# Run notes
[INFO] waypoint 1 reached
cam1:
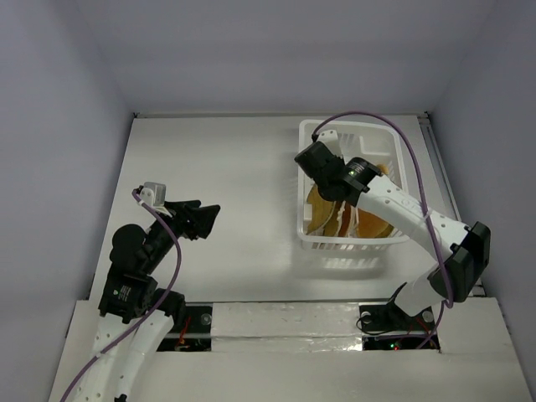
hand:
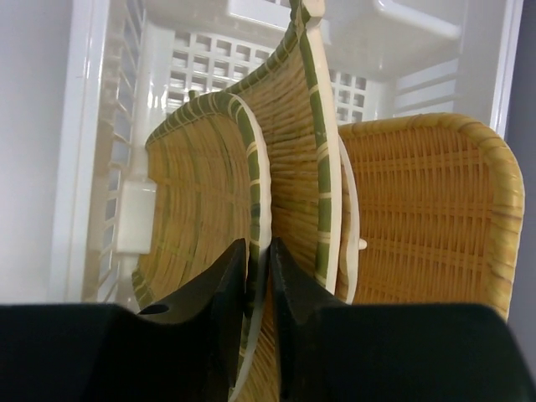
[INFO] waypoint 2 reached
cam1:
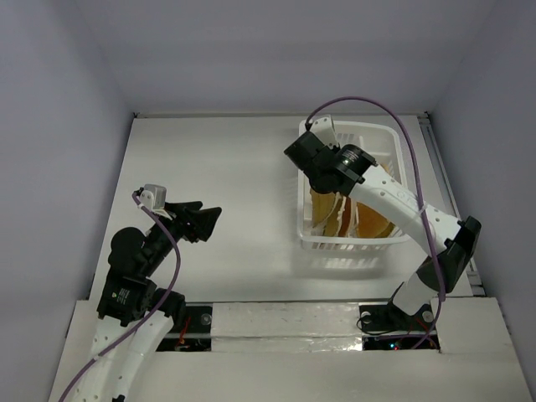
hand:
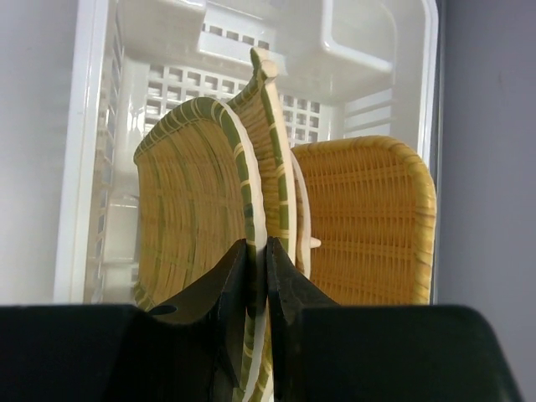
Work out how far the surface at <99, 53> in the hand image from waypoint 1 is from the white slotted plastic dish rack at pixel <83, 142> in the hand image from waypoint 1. 4.8 cm.
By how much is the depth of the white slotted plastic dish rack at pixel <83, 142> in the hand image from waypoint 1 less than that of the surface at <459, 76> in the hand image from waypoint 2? 38.1 cm.
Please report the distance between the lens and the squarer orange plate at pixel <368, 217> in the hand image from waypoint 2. 28.1 cm.
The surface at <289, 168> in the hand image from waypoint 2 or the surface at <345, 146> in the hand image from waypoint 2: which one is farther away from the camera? The surface at <345, 146> in the hand image from waypoint 2.
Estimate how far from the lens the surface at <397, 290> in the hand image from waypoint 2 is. 24.9 cm.
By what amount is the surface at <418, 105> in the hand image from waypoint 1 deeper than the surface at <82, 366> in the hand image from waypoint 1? 30.8 cm.
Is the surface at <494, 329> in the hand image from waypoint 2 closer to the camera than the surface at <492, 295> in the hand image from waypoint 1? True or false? False.
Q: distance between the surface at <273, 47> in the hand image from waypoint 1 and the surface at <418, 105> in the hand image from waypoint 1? 16.0 cm.
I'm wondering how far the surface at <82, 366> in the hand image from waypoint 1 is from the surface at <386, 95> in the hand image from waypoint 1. 40.5 cm.
